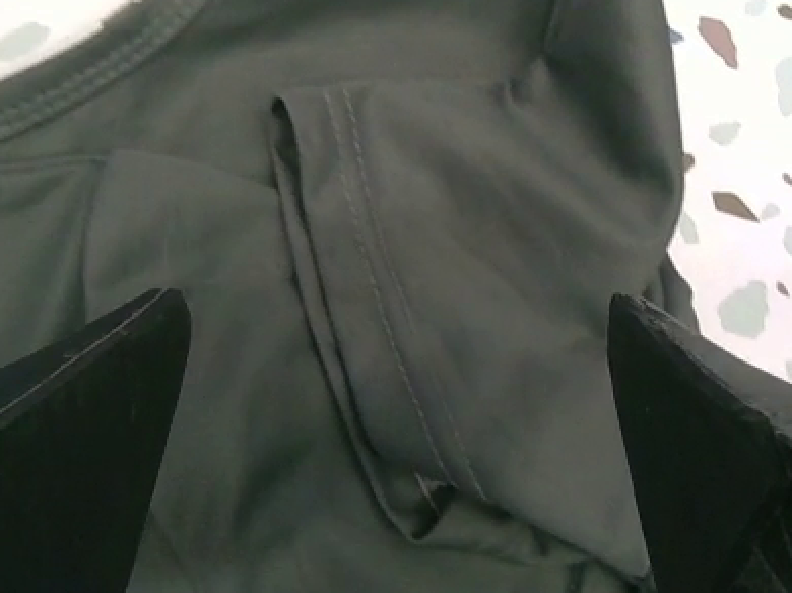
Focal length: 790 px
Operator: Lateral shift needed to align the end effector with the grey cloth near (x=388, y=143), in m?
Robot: left by 0.005 metres
